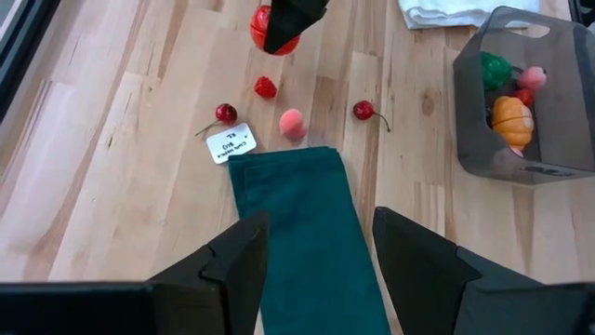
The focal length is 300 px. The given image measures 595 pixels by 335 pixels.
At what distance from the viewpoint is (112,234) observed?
0.296 m

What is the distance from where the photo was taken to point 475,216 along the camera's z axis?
14.35 inches

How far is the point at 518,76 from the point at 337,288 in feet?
1.313

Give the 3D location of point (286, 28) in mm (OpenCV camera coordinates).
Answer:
(-12, -132, 280)

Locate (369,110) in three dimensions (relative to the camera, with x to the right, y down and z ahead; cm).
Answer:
(8.5, -7.3, 36.5)

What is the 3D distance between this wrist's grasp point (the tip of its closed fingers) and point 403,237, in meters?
0.033

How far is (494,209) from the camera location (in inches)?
14.60

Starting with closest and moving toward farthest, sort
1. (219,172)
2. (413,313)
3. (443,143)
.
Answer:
(413,313)
(219,172)
(443,143)

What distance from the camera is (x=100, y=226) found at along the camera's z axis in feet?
0.973

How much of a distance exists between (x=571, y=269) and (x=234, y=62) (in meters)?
0.484

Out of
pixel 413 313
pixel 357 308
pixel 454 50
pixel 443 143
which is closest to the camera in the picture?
pixel 413 313

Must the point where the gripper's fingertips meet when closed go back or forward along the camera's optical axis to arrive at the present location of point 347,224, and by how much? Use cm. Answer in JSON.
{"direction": "forward", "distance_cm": 21.8}

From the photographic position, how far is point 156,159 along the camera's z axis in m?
0.324

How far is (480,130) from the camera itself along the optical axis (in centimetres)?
34.2

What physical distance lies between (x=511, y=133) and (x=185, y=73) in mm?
410

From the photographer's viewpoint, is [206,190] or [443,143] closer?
[206,190]

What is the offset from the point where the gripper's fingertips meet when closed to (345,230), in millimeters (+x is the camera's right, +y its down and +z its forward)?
(40, 46, 216)

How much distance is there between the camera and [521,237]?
366 mm

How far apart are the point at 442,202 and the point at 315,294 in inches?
7.47

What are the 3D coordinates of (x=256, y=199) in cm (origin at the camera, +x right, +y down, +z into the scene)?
(-4.5, 3.0, 31.3)

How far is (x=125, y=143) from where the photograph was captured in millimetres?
323

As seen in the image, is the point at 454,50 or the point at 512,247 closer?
the point at 512,247

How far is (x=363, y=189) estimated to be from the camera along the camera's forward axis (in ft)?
1.153

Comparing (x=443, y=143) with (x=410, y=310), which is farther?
(x=443, y=143)

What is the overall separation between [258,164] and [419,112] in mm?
225

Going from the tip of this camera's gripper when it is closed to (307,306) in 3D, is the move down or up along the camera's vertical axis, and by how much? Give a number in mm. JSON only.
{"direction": "down", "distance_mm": 115}

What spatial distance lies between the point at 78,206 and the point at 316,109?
0.276 metres
